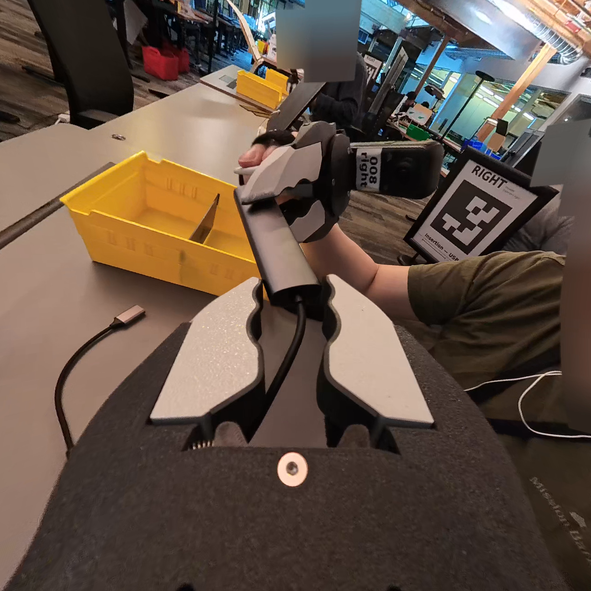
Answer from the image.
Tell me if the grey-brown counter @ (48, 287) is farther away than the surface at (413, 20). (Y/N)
N
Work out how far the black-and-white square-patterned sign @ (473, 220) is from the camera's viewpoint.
approx. 69.6 cm
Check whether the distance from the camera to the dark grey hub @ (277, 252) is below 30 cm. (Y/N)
Y
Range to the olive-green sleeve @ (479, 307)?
approx. 36.6 cm
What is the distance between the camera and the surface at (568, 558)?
approx. 22.2 cm
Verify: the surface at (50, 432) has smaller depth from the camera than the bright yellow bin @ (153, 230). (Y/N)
Y
